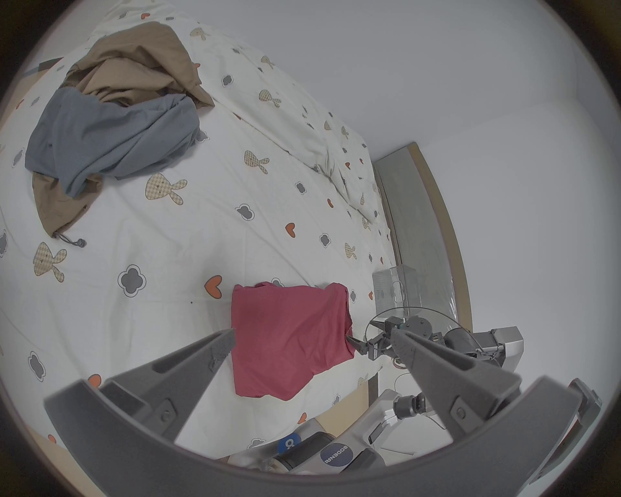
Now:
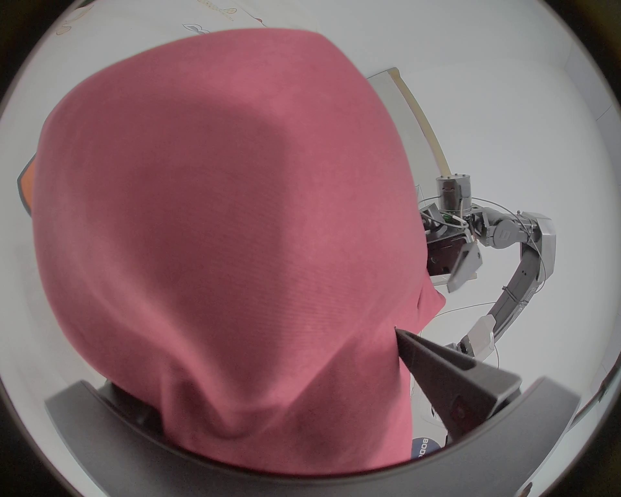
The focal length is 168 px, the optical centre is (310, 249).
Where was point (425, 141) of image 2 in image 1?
[433, 215]
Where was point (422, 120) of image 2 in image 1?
[433, 194]
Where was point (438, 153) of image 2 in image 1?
[444, 225]
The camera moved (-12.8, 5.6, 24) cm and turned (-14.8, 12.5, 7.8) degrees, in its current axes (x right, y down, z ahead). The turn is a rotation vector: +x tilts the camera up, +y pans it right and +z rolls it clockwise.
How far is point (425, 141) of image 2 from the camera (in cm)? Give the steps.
In image 1: (433, 215)
Lens distortion: too large to triangulate
Depth ≈ 75.0 cm
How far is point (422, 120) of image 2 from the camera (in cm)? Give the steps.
In image 1: (433, 194)
Lens distortion: too large to triangulate
Depth ≈ 75.7 cm
